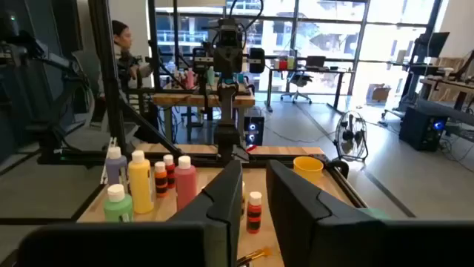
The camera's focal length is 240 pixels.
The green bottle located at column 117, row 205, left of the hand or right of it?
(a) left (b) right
(a) left

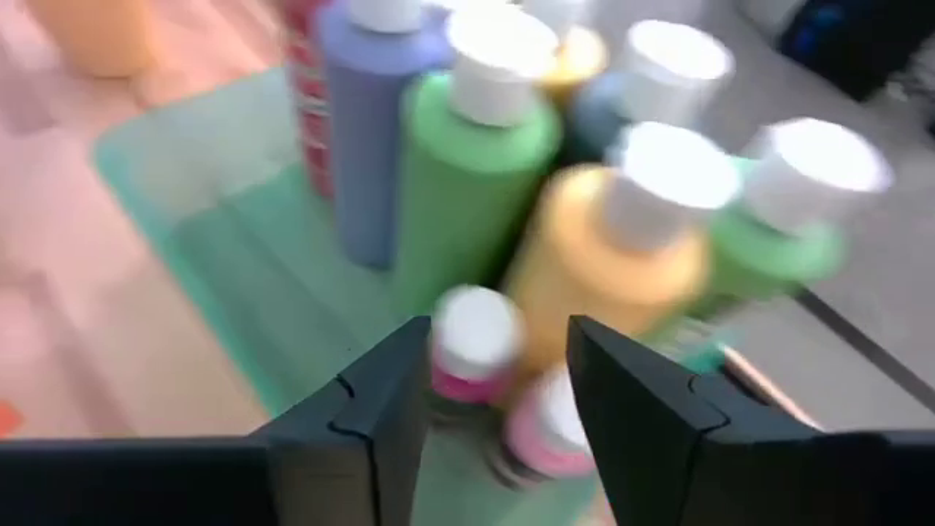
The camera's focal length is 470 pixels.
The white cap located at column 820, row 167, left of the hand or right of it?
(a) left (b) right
(b) right

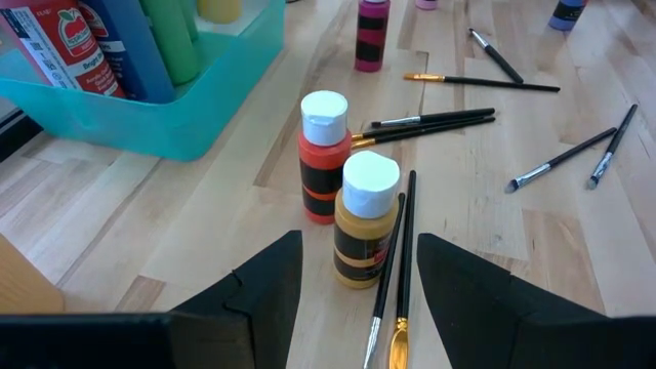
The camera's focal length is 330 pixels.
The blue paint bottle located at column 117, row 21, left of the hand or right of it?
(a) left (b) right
(a) left

